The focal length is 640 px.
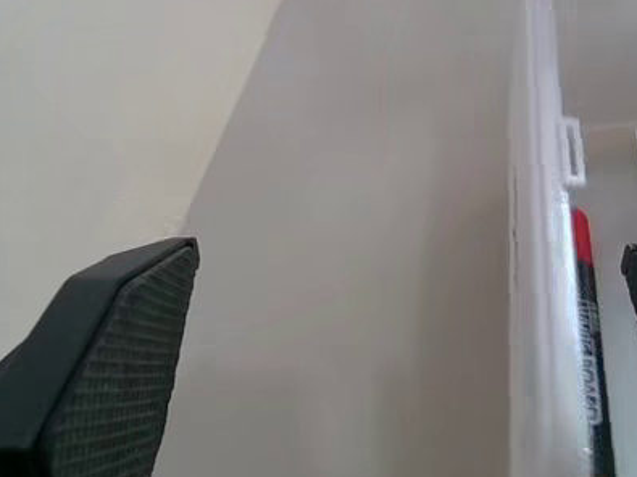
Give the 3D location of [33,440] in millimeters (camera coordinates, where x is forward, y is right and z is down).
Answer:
(59, -25, 18)

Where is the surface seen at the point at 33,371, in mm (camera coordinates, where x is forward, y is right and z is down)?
(65, -28, 13)

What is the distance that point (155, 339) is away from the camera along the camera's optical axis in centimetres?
8.5

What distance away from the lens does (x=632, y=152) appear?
0.921ft

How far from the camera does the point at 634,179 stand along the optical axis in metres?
0.273

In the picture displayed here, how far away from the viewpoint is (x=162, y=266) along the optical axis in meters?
0.088

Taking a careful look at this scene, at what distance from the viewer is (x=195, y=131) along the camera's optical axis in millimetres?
385

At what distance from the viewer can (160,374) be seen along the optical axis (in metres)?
0.087

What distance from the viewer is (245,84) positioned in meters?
0.401

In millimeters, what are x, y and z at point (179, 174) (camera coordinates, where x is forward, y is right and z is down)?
(366, -78, -36)

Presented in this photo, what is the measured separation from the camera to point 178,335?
96 mm

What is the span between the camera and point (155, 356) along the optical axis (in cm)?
8.5
